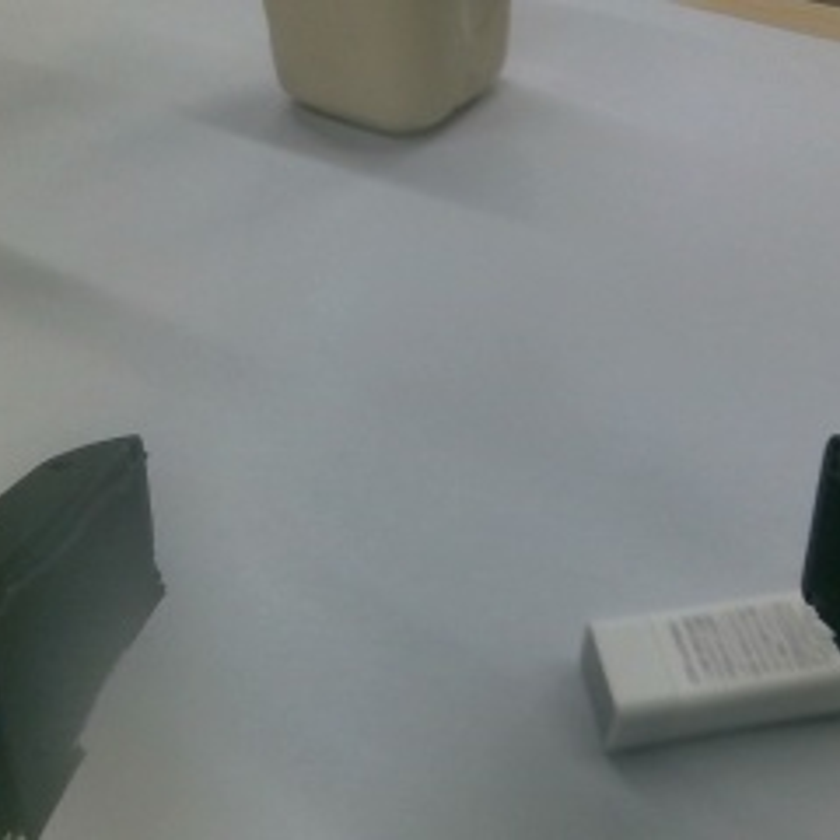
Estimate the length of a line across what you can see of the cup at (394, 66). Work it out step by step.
Real size ≈ 9.3 cm
Edge pixels: (274, 66), (502, 66)
Size in pixels = 502 - 274 = 228 px
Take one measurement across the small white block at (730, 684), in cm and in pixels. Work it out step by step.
Real size ≈ 2.3 cm
Edge pixels: (717, 604), (738, 728)
Size in pixels = √((738 - 717)² + (728 - 604)²) = 126 px
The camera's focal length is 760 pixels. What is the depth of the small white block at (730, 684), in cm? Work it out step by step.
Depth = focal length × real size / size in pixels = 760 × 2.3 / 126 = 13.9 cm
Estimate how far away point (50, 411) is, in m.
0.211
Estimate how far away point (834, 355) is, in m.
0.219
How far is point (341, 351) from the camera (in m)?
0.225
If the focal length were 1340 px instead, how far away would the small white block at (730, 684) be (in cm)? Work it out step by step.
Depth = focal length × real size / size in pixels = 1340 × 2.3 / 126 = 24.5 cm
